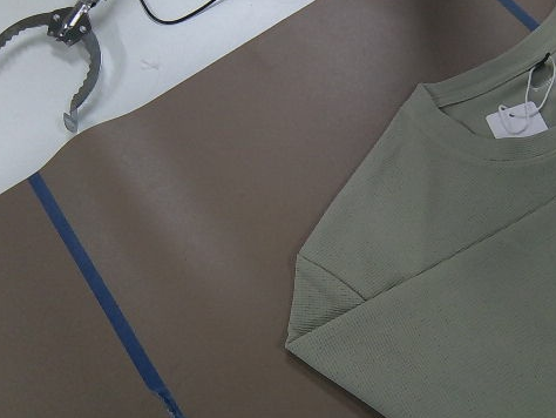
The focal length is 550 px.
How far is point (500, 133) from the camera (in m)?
0.42
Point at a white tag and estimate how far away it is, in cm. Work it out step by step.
Location: (508, 122)
Opposite edges: (490, 127), (541, 116)
Apparent size = √((541 - 490)² + (127 - 116)²) = 52 px
Real size ≈ 4.1 cm
Distance = focal length · real size / apparent size = 550 · 4.1 / 52 = 43.4 cm
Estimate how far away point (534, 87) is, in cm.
43.3
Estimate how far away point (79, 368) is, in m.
0.37
